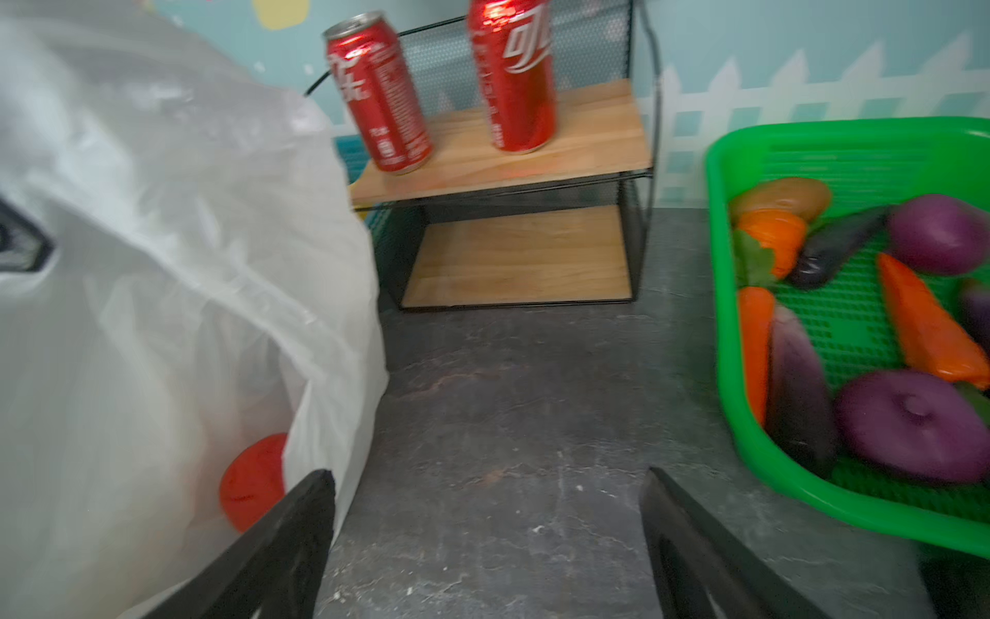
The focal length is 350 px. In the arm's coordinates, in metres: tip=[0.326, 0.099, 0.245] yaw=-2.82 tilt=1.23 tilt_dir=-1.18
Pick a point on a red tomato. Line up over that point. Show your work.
Red tomato: at (251, 483)
Spot straight below the gripper: (549, 587)
Error right in the image: about -0.241 m
Error up in the image: about 0.069 m
Image right, in the arm's axes = (cos(yaw), sin(yaw)) = (cos(-2.82), sin(-2.82)) = (-0.949, -0.316)
Image up, in the arm's axes = (-sin(yaw), cos(yaw)) = (0.316, -0.949)
Move = error right * image right + error up * image up = -0.241 * (-0.949, -0.316) + 0.069 * (0.316, -0.949) = (0.251, 0.011) m
Goal = tip + move = (0.326, 0.099) + (0.251, 0.011) = (0.577, 0.110) m
Length of the move = sqrt(0.251^2 + 0.011^2) = 0.251 m
Already lined up (within 0.02 m)? 0.251 >= 0.02, so no
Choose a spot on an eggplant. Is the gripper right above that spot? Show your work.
Eggplant: at (798, 396)
Spot straight below the gripper: (549, 587)
Error right in the image: about 0.211 m
Error up in the image: about 0.099 m
Image right, in the arm's axes = (cos(yaw), sin(yaw)) = (cos(-2.82), sin(-2.82)) = (-0.949, -0.316)
Image up, in the arm's axes = (-sin(yaw), cos(yaw)) = (0.316, -0.949)
Move = error right * image right + error up * image up = 0.211 * (-0.949, -0.316) + 0.099 * (0.316, -0.949) = (-0.169, -0.161) m
Goal = tip + move = (0.326, 0.099) + (-0.169, -0.161) = (0.157, -0.062) m
Length of the move = sqrt((-0.169)^2 + (-0.161)^2) = 0.233 m
Lined up (within 0.02 m)? 0.233 >= 0.02, so no
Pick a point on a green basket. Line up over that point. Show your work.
Green basket: at (718, 269)
Spot straight below the gripper: (549, 587)
Error right in the image: about 0.175 m
Error up in the image: about 0.183 m
Image right, in the arm's axes = (cos(yaw), sin(yaw)) = (cos(-2.82), sin(-2.82)) = (-0.949, -0.316)
Image up, in the arm's axes = (-sin(yaw), cos(yaw)) = (0.316, -0.949)
Move = error right * image right + error up * image up = 0.175 * (-0.949, -0.316) + 0.183 * (0.316, -0.949) = (-0.108, -0.229) m
Goal = tip + move = (0.326, 0.099) + (-0.108, -0.229) = (0.218, -0.130) m
Length of the move = sqrt((-0.108)^2 + (-0.229)^2) = 0.253 m
Already lined up (within 0.02 m)? 0.253 >= 0.02, so no
